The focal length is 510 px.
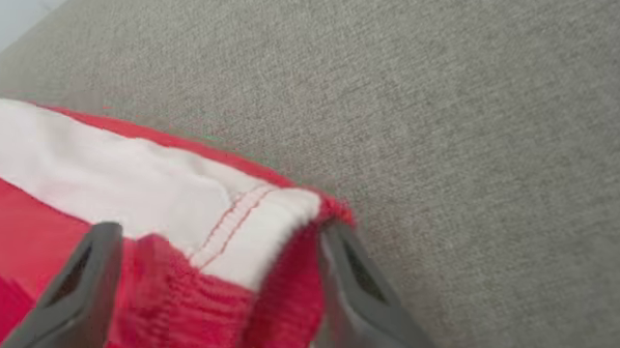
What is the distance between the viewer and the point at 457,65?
143 millimetres

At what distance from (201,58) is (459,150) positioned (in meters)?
0.108

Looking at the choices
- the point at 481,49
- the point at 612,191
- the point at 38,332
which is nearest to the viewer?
the point at 38,332

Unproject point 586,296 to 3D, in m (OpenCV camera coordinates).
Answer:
(0.055, 0.025, 0.110)

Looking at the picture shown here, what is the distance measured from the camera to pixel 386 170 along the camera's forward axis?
0.139 m

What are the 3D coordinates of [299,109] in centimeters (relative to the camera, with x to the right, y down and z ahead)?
(-0.4, -2.0, 16.1)

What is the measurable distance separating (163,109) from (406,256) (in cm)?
11.1

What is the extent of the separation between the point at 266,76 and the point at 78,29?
15.5 centimetres

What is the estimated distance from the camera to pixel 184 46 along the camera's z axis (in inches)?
8.08

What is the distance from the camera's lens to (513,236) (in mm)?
120

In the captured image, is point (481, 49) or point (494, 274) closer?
point (494, 274)

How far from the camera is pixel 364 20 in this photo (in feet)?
0.540

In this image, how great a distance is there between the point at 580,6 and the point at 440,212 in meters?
0.062

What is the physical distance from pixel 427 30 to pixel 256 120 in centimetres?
5.7

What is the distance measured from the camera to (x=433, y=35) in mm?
150

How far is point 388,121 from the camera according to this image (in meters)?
0.145

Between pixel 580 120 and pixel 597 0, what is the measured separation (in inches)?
1.30

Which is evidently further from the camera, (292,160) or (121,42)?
(121,42)

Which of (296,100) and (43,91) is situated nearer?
(296,100)

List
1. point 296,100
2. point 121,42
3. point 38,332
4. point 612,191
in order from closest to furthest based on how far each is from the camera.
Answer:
point 38,332
point 612,191
point 296,100
point 121,42

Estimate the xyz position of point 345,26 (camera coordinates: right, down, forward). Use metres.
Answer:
(0.011, -0.047, 0.167)

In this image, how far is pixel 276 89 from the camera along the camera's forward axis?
0.168m

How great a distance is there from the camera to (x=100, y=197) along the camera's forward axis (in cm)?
14.1
